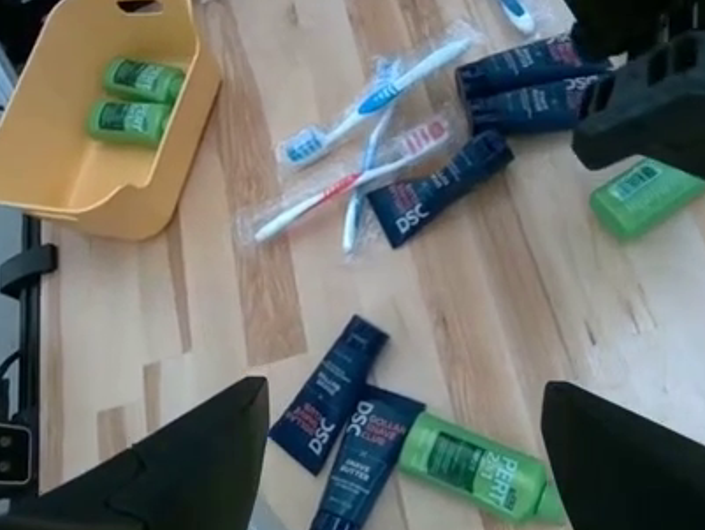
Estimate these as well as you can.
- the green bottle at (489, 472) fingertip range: 0.230 metres.
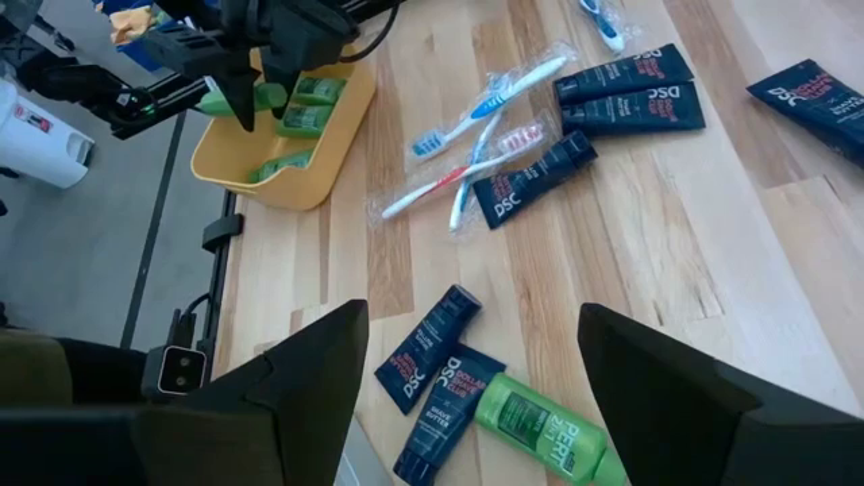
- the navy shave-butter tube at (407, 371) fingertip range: 0.246 metres.
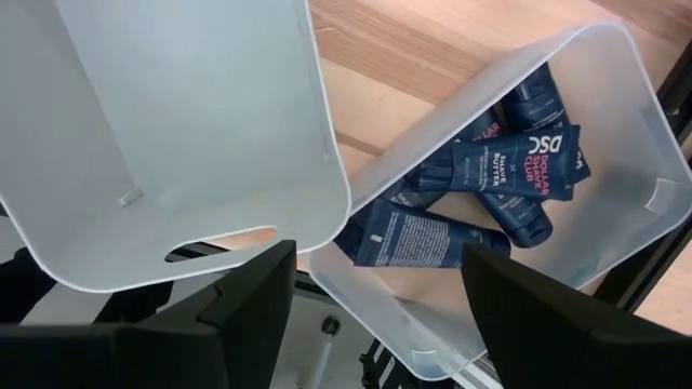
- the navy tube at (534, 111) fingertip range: 0.150 metres.
